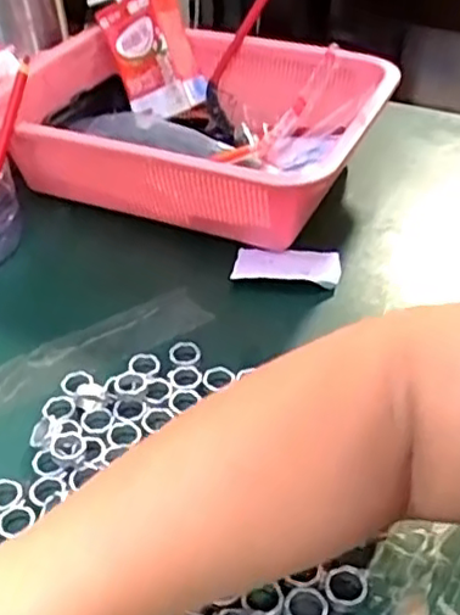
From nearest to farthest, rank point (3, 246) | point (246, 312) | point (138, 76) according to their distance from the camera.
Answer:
1. point (246, 312)
2. point (3, 246)
3. point (138, 76)

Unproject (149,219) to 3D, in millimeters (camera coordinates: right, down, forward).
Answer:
(-64, -69, 577)

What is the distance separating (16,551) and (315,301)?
30.6cm

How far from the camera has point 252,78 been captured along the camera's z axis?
2.230 ft

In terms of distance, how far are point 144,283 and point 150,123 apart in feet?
0.54

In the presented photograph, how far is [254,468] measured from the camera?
0.27 meters

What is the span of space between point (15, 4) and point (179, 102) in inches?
6.72

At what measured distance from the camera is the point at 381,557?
356 millimetres

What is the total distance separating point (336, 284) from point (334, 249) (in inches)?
2.04

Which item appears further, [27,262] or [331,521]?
[27,262]

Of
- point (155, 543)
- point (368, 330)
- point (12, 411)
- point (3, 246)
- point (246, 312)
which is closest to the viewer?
point (155, 543)

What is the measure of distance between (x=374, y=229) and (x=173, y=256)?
0.16 meters

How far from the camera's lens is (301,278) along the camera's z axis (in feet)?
1.69

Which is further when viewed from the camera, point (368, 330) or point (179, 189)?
point (179, 189)

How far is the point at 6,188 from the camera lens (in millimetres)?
562

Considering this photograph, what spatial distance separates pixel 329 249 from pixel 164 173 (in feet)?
0.46

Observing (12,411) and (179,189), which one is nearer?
(12,411)

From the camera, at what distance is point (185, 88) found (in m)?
0.65

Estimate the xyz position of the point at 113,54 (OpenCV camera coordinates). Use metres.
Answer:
(-0.103, -0.222, 0.648)

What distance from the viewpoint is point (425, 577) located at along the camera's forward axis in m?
0.35

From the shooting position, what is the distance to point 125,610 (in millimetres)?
258

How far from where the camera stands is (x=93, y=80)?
0.65 meters

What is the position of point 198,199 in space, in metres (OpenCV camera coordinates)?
(-0.022, -0.077, 0.523)
